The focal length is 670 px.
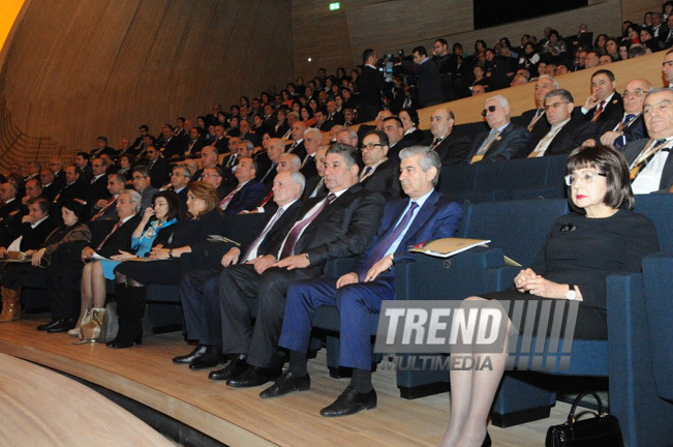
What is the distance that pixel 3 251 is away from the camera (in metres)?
5.19

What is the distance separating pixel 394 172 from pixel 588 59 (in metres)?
2.81

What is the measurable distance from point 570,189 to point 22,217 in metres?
5.11

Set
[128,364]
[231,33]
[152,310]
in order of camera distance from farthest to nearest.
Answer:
[231,33] > [152,310] > [128,364]

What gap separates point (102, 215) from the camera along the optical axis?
18.1 feet

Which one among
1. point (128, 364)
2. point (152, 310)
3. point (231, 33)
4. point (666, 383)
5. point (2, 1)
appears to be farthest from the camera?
point (231, 33)

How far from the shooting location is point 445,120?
192 inches

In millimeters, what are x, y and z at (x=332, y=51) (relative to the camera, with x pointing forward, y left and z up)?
(13148, 82, 3401)

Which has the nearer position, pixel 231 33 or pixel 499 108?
pixel 499 108

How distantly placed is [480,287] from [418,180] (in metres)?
0.65

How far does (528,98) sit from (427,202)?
11.7 feet

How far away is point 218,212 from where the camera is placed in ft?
12.2

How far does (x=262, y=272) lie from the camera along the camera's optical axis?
289 centimetres

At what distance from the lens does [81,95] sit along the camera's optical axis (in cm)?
1102

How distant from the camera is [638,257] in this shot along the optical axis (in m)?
1.81

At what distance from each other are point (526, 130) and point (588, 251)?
8.42ft

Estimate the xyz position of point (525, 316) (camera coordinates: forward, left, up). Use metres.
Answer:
(1.80, -0.51, -0.25)

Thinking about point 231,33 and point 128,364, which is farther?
point 231,33

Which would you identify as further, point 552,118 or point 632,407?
point 552,118

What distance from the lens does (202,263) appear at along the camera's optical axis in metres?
3.47

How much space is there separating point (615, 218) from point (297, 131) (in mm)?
4792

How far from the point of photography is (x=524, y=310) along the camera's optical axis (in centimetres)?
180

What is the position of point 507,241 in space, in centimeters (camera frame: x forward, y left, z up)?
(245, -63, -7)
